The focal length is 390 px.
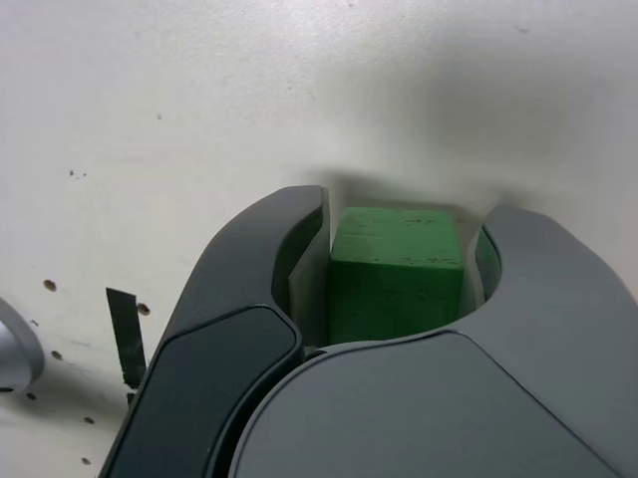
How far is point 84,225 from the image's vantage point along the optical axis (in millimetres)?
215

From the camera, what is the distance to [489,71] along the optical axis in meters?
0.135

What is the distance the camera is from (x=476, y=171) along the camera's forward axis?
0.502 ft

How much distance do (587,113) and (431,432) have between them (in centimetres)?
13.4

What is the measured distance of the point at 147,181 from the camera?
19.1cm

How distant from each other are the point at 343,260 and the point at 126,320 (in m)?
0.189

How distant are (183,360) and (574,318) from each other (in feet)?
0.227

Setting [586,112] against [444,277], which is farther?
[586,112]

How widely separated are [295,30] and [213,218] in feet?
0.308

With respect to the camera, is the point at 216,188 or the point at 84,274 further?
the point at 84,274

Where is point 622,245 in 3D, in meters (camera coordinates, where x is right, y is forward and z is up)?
(0.122, 0.154, -0.002)

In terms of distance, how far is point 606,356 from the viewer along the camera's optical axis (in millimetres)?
61

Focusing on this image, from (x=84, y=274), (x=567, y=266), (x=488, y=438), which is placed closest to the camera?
(x=488, y=438)

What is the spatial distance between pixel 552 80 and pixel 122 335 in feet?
0.885

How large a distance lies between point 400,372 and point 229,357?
0.029 metres

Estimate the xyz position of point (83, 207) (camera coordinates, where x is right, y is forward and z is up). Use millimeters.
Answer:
(-126, 209, 17)

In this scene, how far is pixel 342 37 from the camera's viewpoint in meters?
0.141

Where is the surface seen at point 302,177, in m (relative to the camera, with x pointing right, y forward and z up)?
(-0.006, 0.171, 0.027)

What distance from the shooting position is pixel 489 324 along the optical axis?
0.068 m

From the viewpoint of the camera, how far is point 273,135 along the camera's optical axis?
165 millimetres

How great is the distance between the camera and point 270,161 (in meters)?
0.171

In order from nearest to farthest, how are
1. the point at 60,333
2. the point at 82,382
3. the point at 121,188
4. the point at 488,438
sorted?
the point at 488,438, the point at 121,188, the point at 60,333, the point at 82,382

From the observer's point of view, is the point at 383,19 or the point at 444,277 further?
the point at 383,19
